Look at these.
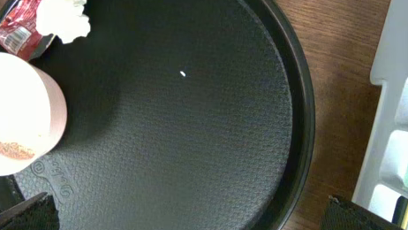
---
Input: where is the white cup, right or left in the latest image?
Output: left
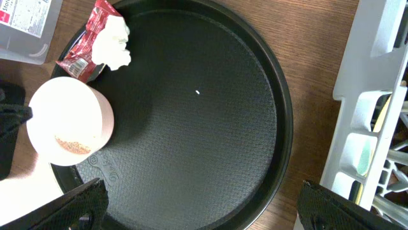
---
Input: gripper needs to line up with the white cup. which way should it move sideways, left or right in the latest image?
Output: left
